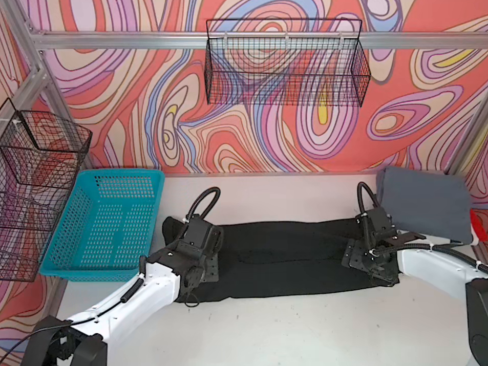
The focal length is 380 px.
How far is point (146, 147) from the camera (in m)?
1.203
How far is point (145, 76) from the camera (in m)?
1.024
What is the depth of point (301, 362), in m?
0.860
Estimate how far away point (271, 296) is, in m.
0.959
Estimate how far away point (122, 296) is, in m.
0.524
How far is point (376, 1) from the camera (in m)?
0.898
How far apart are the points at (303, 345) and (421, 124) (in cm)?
75.4
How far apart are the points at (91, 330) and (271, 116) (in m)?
0.837
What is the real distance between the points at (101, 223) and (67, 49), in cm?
47.4
